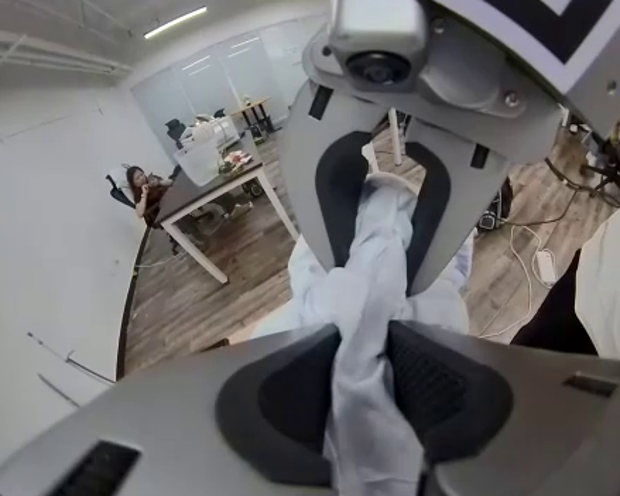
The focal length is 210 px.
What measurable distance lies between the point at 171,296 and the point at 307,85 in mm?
2328

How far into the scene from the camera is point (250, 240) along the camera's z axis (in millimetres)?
2031

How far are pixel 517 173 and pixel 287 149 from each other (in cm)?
246.0

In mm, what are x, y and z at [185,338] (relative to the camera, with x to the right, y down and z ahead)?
(-980, 713, 1578)

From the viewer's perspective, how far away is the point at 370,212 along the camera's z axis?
0.118m

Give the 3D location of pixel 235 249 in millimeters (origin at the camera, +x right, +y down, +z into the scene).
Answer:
(-709, 21, 2028)

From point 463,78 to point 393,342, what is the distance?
4.30 inches

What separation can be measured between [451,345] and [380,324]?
0.036 meters

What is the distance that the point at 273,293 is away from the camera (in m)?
1.573

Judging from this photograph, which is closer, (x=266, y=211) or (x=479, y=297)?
(x=479, y=297)

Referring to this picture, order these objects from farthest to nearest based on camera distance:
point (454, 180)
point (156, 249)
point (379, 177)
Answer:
point (156, 249), point (379, 177), point (454, 180)

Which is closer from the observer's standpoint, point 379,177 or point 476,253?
point 379,177

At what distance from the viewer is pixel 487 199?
0.259 feet

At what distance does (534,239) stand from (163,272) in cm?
342.6

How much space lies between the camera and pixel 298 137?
100 mm

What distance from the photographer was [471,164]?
77 mm

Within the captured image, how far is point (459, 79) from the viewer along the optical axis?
0.051 metres

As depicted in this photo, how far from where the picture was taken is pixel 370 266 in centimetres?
9.5

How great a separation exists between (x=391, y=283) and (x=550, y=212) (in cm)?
211.6

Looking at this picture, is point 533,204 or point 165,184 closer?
point 533,204

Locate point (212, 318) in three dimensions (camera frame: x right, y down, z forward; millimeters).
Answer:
(-754, 547, 1613)

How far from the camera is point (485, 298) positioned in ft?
3.238

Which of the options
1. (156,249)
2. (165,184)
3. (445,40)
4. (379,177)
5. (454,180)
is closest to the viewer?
(445,40)
